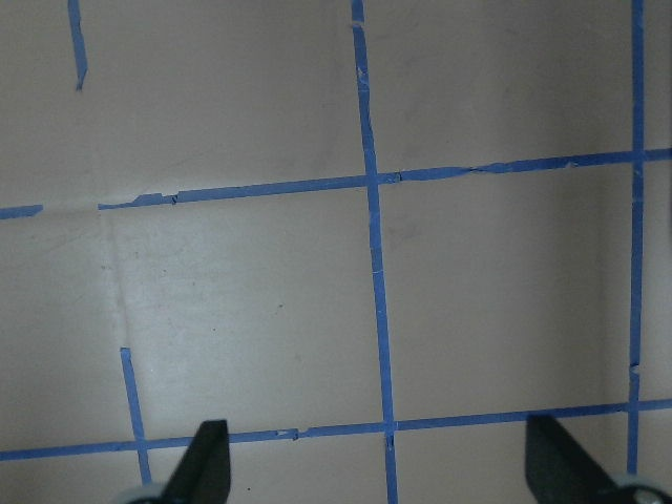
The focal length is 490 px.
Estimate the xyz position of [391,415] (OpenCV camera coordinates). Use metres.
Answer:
(0.052, 0.159, 0.476)

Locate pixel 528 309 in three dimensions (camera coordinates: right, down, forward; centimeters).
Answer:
(17.8, 5.3, 45.7)

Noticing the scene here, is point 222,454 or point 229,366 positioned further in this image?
point 229,366

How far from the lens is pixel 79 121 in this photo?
431mm

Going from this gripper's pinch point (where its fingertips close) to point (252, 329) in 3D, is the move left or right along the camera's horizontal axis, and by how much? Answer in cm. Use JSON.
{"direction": "left", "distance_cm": 9.3}

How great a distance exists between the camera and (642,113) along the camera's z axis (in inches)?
16.82

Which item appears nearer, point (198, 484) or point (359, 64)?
point (198, 484)

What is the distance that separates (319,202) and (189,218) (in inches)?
4.71

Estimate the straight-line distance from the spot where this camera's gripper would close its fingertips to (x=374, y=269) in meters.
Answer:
0.296

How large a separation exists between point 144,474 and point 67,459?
0.078m

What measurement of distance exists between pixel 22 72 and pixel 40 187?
3.93 inches

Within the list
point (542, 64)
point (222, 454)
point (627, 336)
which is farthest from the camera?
point (627, 336)

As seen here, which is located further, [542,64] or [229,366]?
[229,366]

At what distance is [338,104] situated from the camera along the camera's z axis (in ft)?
1.404

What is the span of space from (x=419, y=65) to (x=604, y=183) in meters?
0.196

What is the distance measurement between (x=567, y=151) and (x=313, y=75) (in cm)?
23.4

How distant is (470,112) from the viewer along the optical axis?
0.428m

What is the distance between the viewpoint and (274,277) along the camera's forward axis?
454 mm

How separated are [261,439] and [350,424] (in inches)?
3.47

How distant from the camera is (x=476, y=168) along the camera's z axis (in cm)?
43.6

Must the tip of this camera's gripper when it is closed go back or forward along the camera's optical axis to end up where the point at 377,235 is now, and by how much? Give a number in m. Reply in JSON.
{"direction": "forward", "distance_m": 0.287}

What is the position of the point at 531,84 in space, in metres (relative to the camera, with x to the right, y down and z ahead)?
(0.168, -0.146, 0.424)

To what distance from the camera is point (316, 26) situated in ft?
1.369

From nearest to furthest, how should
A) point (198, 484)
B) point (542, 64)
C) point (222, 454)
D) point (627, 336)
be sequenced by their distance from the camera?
point (198, 484) → point (222, 454) → point (542, 64) → point (627, 336)

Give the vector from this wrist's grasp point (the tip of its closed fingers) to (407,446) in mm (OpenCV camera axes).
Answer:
(57, 134, 321)

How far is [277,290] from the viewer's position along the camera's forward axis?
45.6cm

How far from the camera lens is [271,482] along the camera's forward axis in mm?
488
